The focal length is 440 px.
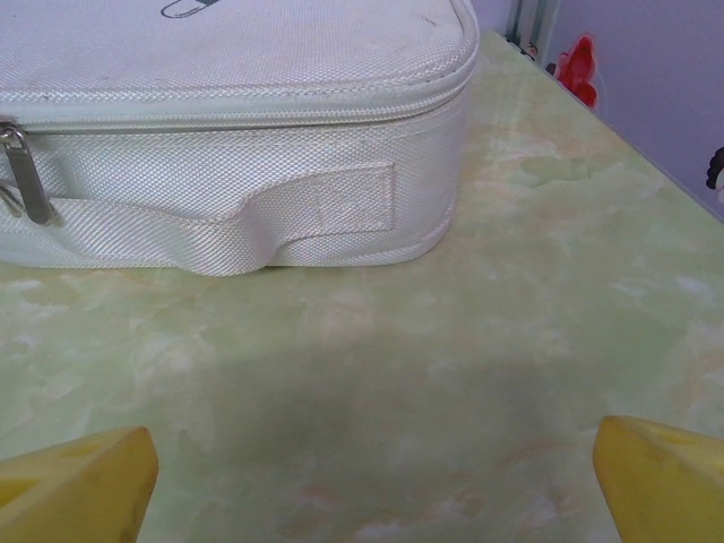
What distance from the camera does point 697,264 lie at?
208 millimetres

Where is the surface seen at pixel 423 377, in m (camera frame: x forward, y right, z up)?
(0.174, 0.023, -0.041)

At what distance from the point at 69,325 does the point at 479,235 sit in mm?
199

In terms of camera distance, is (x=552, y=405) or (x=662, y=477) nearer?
(x=662, y=477)

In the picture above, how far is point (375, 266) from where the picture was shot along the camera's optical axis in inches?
8.43

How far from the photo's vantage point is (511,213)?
23.6 centimetres

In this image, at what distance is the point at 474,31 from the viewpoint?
0.547ft

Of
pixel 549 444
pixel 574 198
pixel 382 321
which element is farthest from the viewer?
pixel 574 198

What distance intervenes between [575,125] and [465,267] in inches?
6.10

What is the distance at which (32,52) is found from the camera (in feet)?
0.570

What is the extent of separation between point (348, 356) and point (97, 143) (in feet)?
0.402

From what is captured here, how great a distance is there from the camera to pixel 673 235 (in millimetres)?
221

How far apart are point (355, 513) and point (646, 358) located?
0.129 m

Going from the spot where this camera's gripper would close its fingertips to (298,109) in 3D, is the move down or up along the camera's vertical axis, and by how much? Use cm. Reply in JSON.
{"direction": "up", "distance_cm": 9.2}

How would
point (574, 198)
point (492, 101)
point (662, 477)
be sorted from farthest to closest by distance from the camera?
1. point (492, 101)
2. point (574, 198)
3. point (662, 477)

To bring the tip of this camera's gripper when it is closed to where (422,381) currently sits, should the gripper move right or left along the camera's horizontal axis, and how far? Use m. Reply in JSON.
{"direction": "right", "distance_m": 0.021}

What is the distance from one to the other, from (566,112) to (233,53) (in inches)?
9.21

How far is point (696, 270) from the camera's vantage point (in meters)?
0.205

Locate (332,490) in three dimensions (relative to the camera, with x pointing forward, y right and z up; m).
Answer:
(0.148, -0.011, -0.073)

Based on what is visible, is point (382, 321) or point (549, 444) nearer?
point (549, 444)

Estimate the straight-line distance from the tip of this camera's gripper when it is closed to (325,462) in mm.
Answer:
70

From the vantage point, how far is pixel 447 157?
18.1 centimetres

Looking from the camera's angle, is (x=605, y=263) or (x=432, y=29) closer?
(x=432, y=29)

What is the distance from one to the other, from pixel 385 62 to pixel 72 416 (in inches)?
6.93

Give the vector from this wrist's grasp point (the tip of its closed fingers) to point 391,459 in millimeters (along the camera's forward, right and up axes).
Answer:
(61, 8, -29)

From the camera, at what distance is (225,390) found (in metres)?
0.173

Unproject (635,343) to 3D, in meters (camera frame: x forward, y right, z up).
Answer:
(0.181, 0.112, -0.029)
